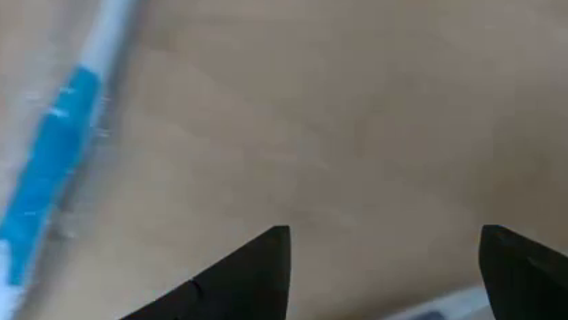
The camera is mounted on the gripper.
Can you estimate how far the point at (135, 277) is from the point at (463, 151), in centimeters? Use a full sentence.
In the real scene, the point at (463, 151) and the point at (135, 277) are separated by 9.9 cm, point to point.

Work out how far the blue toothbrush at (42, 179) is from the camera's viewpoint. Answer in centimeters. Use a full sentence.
The image puts the blue toothbrush at (42, 179) at a depth of 12.6 cm.

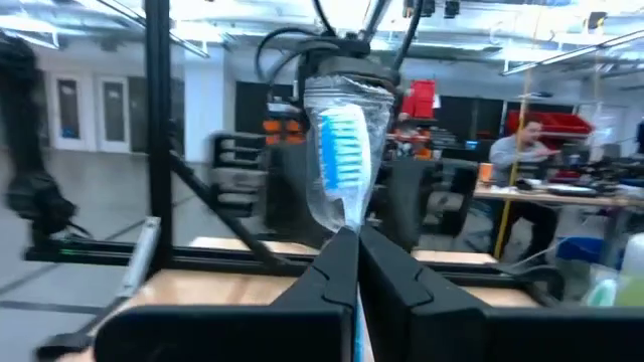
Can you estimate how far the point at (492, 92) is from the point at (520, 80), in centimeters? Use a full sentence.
In the real scene, the point at (520, 80) and the point at (492, 92) are separated by 42.6 cm, point to point.

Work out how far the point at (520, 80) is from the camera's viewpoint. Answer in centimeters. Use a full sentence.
The image puts the point at (520, 80) at a depth of 464.9 cm.

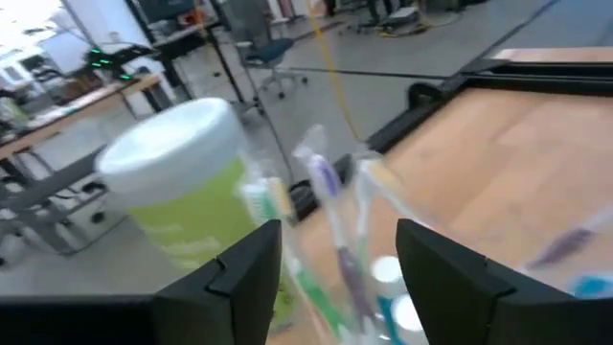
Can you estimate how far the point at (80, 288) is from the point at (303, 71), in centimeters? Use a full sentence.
In the real scene, the point at (303, 71) and the point at (80, 288) are separated by 319.4 cm, point to point.

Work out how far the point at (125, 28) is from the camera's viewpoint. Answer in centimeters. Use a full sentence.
The image puts the point at (125, 28) at a depth of 368.7 cm.

